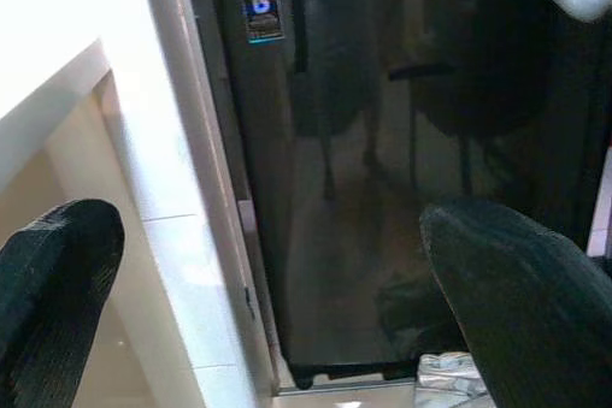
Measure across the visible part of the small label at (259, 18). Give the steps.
Real span ~ 4.4 cm
Edge pixels: (246, 21), (279, 16)
Span in pixels = sqrt((279 - 246)**2 + (21 - 16)**2) = 33 px
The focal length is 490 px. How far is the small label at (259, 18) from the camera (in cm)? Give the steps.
Distance = focal length * real span / span in pixels = 490 * 4.4 / 33 = 65.3 cm
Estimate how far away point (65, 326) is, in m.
0.073
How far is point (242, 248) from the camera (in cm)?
78.6
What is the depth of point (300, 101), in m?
0.704
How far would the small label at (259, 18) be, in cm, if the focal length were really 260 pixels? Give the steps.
Distance = focal length * real span / span in pixels = 260 * 4.4 / 33 = 34.7 cm
